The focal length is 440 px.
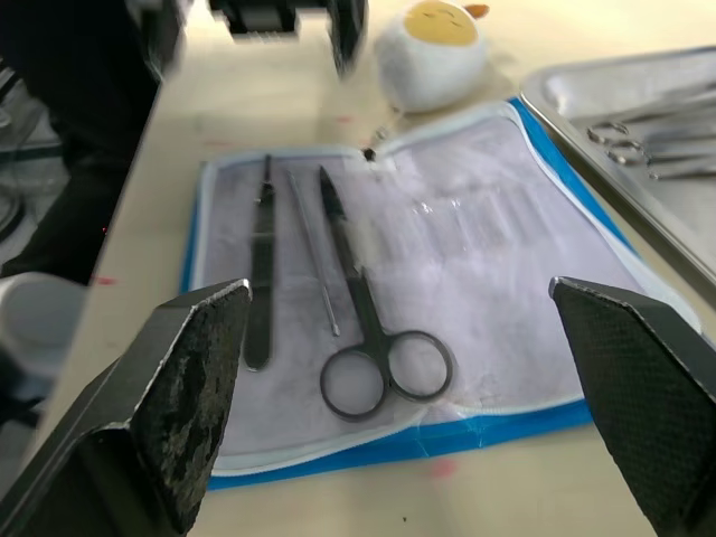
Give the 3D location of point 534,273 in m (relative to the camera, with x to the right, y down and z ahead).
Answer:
(0.071, 0.003, 0.179)

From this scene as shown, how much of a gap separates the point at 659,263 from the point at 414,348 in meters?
0.115

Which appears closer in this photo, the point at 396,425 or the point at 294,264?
the point at 396,425

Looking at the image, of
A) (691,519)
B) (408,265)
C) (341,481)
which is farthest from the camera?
(408,265)

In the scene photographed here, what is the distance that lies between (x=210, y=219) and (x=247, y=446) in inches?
4.51

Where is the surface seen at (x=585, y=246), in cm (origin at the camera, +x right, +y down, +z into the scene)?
(9.8, -0.8, 18.8)

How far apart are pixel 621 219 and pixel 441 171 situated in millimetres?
88

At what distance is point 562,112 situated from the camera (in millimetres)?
273

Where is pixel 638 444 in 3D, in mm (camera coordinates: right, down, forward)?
(45, 29, 70)

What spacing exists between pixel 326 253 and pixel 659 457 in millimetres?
141

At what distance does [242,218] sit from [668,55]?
29.7 centimetres

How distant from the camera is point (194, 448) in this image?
0.068 m

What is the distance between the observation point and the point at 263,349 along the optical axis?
0.515 ft

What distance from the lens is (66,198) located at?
31.97 inches

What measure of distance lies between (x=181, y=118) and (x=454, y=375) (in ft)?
0.793

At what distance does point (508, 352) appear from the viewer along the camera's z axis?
6.11 inches

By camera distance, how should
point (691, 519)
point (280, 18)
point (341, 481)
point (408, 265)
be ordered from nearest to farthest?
point (691, 519) < point (341, 481) < point (408, 265) < point (280, 18)

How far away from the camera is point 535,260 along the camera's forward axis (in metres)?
0.183

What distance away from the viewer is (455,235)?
7.68 inches

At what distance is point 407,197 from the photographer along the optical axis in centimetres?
21.4

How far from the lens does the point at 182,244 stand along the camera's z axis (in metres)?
0.201

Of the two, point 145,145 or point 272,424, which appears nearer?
point 272,424

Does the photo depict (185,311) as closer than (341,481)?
Yes
